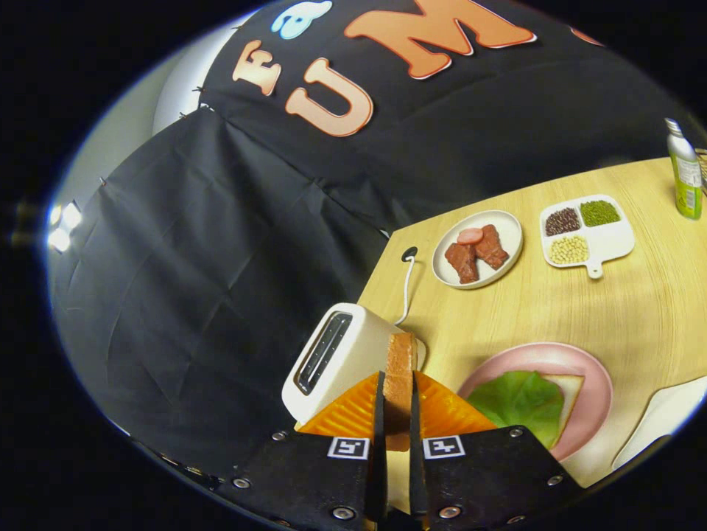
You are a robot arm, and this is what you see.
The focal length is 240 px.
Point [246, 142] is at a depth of 0.97 m.
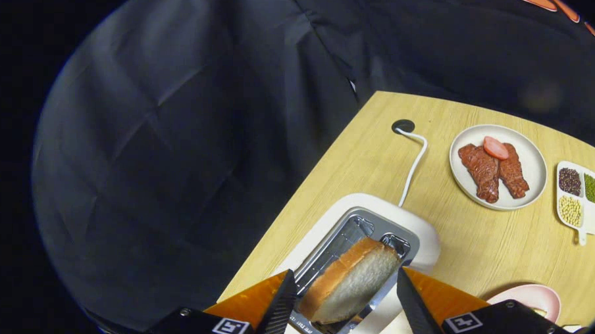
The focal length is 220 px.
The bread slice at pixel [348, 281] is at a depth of 0.12 m.
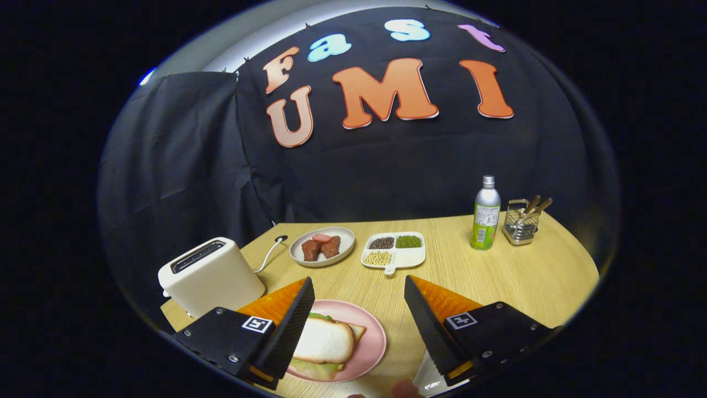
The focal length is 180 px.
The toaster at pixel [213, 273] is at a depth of 0.23 m.
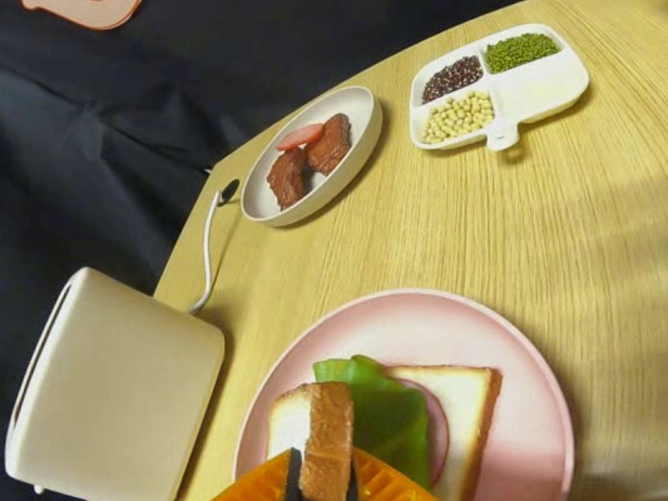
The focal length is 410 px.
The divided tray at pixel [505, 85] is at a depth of 0.29 m.
